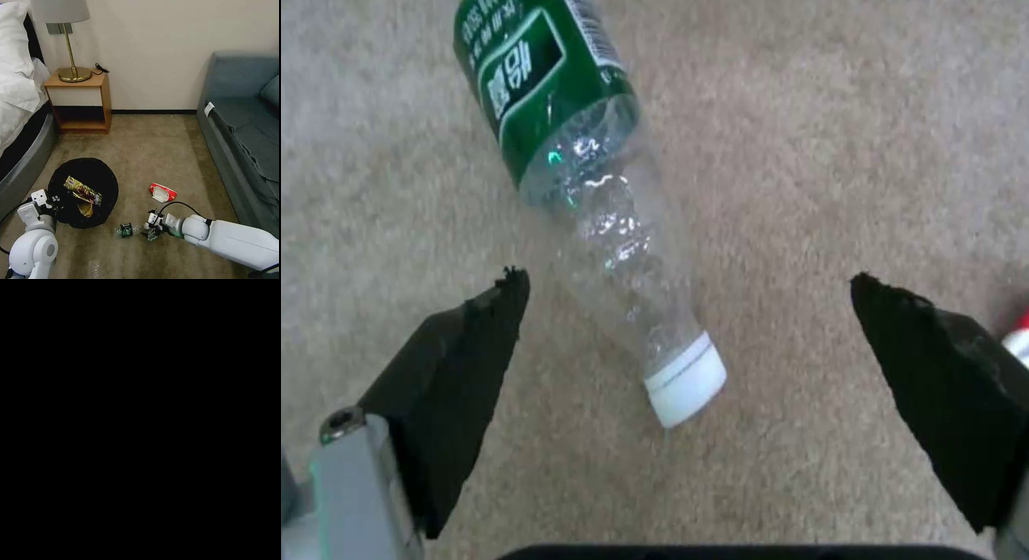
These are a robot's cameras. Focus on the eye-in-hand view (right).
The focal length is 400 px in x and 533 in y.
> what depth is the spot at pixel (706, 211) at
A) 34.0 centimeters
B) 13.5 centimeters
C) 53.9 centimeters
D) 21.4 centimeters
D
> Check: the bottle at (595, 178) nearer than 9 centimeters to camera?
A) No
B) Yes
A
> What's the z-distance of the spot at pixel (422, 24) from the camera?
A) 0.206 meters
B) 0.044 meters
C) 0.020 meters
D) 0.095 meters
A
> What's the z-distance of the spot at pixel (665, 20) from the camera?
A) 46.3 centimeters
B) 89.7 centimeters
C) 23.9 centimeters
C
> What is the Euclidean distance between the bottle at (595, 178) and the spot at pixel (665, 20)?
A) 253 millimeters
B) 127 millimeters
B
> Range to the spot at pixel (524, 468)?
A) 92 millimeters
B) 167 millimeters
B
